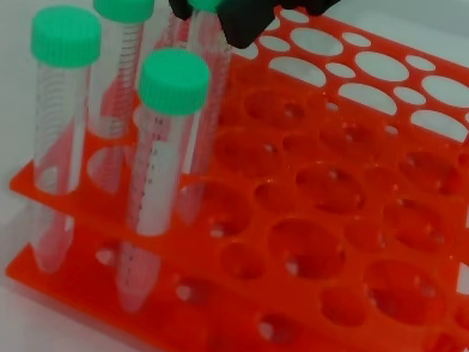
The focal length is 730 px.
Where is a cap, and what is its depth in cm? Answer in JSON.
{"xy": [172, 76], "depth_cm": 21.1}
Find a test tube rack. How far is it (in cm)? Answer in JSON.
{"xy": [333, 261], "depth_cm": 26.1}
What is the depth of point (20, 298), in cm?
27.8
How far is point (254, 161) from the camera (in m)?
0.298
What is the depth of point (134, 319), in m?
0.272
